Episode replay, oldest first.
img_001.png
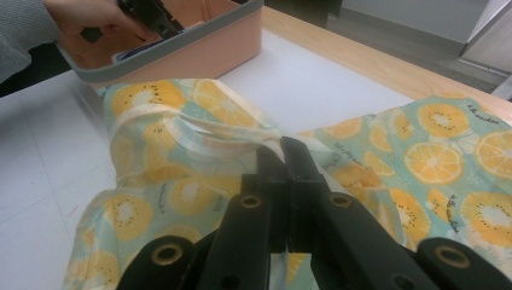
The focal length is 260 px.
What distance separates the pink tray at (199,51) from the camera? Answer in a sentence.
The camera depth at the pink tray at (199,51) is 0.340 m.

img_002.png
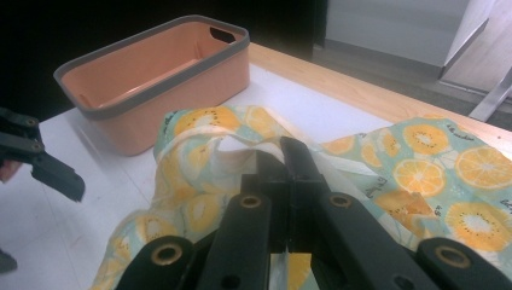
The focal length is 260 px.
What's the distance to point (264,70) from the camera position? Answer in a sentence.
Relative to the camera, point (264,70) sits at a depth of 0.495 m.

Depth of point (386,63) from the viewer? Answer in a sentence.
Point (386,63) lies at roughly 1.604 m from the camera.

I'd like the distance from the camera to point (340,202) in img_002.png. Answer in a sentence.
Point (340,202) in img_002.png lies at roughly 0.073 m from the camera.

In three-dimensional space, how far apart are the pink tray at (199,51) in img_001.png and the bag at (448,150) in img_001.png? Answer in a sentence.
In the real scene, the pink tray at (199,51) in img_001.png and the bag at (448,150) in img_001.png are separated by 0.308 m, point to point.

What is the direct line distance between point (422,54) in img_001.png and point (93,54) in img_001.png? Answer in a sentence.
The actual distance between point (422,54) in img_001.png and point (93,54) in img_001.png is close to 1.554 m.

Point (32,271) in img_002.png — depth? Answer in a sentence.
The camera's distance to point (32,271) in img_002.png comes out to 0.265 m.

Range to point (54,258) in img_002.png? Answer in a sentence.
From where the picture was taken, point (54,258) in img_002.png is about 0.272 m away.

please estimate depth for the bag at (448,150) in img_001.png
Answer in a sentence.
The range from the camera to the bag at (448,150) in img_001.png is 0.270 m.

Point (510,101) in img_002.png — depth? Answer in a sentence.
Along the camera's viewing axis, point (510,101) in img_002.png is 1.240 m out.

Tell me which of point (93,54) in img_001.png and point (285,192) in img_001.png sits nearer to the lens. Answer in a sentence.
Between point (93,54) in img_001.png and point (285,192) in img_001.png, the one more in the foreground is point (285,192) in img_001.png.

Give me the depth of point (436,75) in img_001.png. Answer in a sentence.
The camera is separated from point (436,75) in img_001.png by 0.377 m.

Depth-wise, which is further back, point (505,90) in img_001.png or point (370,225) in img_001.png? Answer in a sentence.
When point (505,90) in img_001.png and point (370,225) in img_001.png are compared by camera distance, the farther is point (505,90) in img_001.png.

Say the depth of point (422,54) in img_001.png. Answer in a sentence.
The distance between the lens and point (422,54) in img_001.png is 1.402 m.

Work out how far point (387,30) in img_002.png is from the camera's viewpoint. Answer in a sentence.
The camera depth at point (387,30) in img_002.png is 1.495 m.

